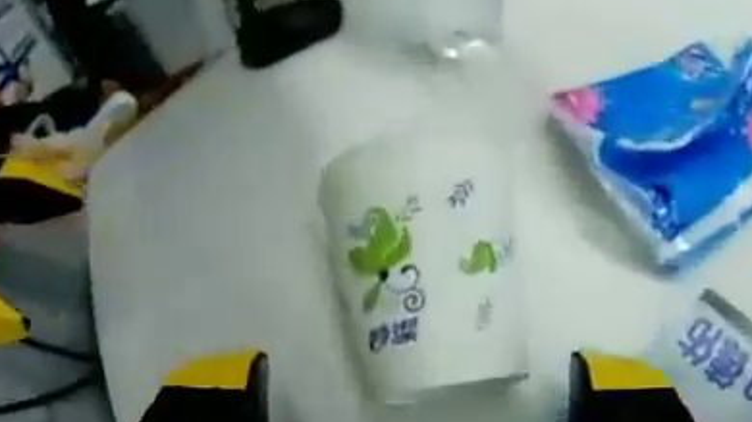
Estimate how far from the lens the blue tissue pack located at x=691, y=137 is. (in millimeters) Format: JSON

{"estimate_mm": 145}

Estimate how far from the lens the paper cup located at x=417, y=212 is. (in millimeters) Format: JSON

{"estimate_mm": 117}

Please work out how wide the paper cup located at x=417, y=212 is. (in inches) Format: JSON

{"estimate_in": 2.2}

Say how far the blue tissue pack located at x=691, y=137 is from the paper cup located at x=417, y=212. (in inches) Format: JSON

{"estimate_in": 4.9}

